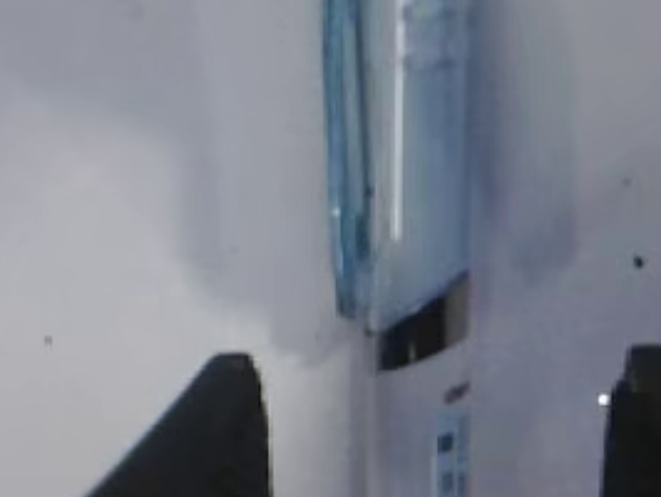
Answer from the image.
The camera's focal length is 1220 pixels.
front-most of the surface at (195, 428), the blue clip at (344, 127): the surface at (195, 428)
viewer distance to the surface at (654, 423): 3.9 inches
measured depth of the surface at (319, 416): 5.7 inches
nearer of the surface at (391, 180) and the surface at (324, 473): the surface at (391, 180)
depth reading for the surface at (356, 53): 4.9 inches
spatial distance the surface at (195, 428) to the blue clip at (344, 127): 1.6 inches
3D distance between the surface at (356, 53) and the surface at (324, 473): 2.0 inches
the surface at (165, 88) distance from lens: 5.3 inches
